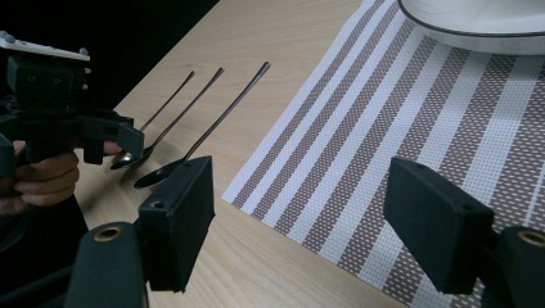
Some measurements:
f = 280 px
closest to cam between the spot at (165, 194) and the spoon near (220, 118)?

spot at (165, 194)

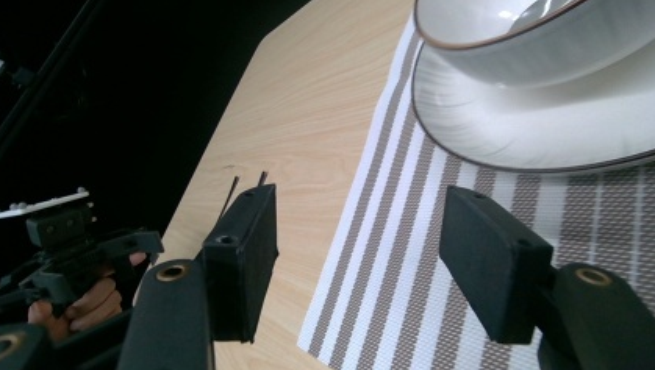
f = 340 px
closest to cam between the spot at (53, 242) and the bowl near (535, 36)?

bowl near (535, 36)

